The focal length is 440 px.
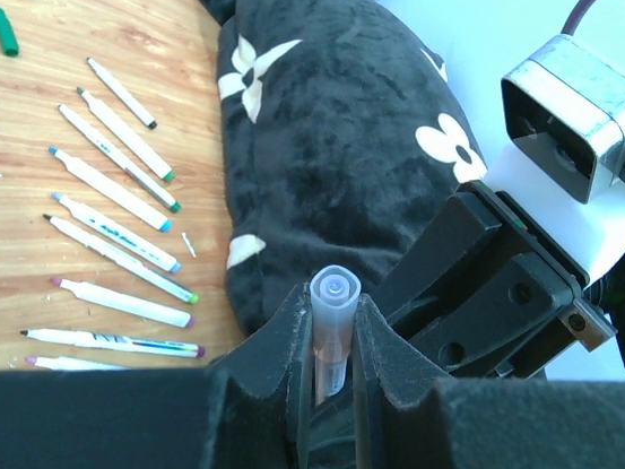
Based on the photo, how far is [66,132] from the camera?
1.275 ft

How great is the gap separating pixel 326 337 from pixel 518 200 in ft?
0.301

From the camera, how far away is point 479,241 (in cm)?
15.5

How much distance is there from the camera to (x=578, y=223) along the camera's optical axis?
15.0 cm

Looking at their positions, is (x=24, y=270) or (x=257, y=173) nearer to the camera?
(x=24, y=270)

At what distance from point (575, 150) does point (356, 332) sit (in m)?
0.090

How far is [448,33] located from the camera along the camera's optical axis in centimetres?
71.8

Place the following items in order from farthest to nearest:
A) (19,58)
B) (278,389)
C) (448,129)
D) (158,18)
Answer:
(158,18) → (448,129) → (19,58) → (278,389)

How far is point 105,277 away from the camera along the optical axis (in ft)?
1.160

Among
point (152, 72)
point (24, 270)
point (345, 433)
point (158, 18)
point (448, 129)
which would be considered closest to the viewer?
point (345, 433)

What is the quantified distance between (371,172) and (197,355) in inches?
8.65

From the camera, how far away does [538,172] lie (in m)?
0.159

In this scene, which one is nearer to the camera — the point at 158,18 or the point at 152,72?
the point at 152,72

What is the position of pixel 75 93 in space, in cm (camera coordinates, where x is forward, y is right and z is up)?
(41.4, -21.6, 12.8)

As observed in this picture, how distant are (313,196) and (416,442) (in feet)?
1.195

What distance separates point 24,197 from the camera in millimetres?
338

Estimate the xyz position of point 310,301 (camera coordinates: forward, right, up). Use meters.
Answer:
(0.131, -0.001, -0.020)

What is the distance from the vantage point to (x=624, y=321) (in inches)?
8.59

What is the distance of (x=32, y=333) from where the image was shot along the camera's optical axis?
0.294 meters

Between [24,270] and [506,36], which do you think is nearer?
[24,270]

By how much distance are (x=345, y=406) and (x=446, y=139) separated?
1.182 feet

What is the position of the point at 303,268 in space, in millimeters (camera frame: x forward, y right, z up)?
(382, -7, -29)

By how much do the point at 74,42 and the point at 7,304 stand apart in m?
0.274
